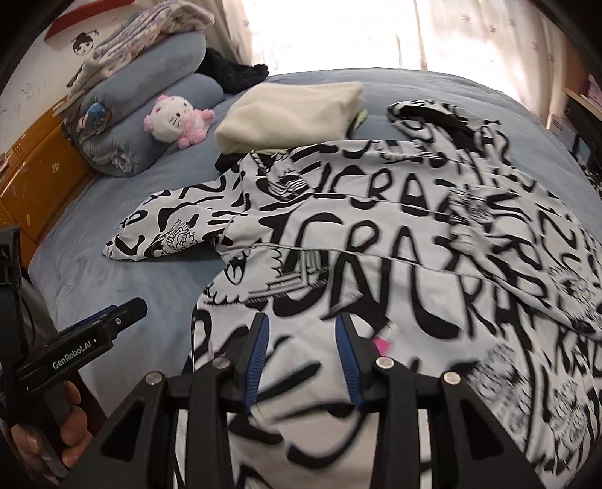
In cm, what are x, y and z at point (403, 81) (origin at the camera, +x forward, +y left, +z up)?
(65.3, -40.1, 70.2)

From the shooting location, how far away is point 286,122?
37.5cm

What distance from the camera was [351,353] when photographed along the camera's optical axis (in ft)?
0.284

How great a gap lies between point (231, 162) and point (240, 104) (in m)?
0.164

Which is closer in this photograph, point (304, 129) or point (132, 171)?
point (304, 129)

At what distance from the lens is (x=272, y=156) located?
0.383m

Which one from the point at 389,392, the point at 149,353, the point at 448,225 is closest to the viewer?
the point at 389,392

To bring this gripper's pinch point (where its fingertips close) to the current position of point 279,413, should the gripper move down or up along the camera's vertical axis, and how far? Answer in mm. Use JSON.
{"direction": "down", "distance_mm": 90}

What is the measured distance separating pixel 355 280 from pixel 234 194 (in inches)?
10.20

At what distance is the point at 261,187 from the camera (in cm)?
33.4

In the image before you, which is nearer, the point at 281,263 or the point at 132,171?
the point at 281,263

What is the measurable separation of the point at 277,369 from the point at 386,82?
96.1 cm

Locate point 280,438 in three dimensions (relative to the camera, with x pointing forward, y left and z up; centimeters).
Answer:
(13.4, 1.6, -13.4)

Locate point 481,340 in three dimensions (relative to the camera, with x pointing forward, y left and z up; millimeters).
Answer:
(152, -162, -74)

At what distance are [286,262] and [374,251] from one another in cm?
10.0

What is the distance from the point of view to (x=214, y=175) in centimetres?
44.5

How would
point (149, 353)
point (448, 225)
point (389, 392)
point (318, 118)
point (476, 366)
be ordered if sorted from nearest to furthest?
point (389, 392) < point (476, 366) < point (149, 353) < point (448, 225) < point (318, 118)

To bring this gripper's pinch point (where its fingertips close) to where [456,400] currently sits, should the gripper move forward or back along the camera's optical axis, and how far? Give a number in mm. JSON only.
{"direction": "back", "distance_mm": 77}

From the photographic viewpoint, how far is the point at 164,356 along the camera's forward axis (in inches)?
8.42

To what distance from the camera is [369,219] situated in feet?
0.927

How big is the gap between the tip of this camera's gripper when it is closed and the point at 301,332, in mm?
89

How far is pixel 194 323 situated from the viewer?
0.212 m

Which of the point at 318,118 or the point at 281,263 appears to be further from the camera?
the point at 318,118

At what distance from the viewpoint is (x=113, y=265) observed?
32.8 centimetres

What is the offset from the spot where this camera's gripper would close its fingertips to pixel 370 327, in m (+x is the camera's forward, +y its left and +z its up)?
(0.071, -0.062, -0.028)

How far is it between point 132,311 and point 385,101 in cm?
72.5

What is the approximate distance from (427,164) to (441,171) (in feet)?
0.092
